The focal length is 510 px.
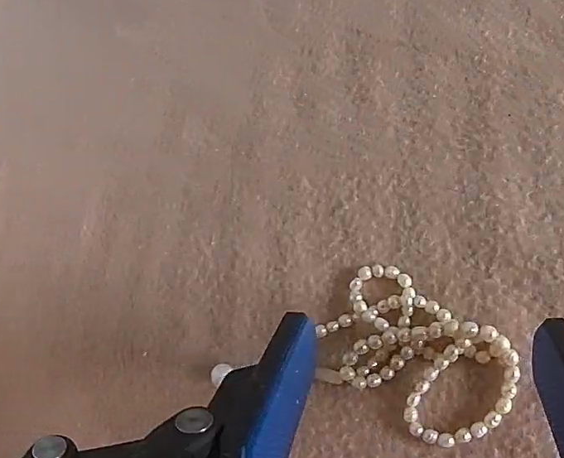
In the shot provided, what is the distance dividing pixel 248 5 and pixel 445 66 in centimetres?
10.6

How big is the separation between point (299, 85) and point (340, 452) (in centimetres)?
13.5

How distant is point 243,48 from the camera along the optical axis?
216mm

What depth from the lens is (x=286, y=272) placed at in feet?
0.56

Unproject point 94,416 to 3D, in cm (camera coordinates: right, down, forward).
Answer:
(-7.9, 7.3, 18.5)

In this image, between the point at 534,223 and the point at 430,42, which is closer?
the point at 534,223

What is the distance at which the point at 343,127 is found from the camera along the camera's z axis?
181 mm

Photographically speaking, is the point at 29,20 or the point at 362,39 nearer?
the point at 362,39

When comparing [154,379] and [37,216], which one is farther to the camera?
[37,216]

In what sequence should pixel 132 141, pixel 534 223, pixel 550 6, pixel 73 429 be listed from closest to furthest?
pixel 534 223 → pixel 550 6 → pixel 73 429 → pixel 132 141

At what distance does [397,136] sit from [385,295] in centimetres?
5.6

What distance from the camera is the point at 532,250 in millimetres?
139

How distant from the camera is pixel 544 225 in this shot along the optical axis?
0.14 metres

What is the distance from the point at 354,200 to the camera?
16.9 centimetres

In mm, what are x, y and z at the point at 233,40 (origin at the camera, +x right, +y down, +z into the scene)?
(-25, -84, 221)

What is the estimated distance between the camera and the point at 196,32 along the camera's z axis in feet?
0.77

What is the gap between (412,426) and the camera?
0.445 ft

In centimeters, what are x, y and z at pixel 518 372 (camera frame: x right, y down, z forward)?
(6.5, 4.2, 12.9)

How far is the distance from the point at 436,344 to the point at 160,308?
3.98 inches

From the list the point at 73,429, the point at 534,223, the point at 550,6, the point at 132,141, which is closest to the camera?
the point at 534,223

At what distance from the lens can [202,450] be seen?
77 mm

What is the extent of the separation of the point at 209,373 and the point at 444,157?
10.8 cm
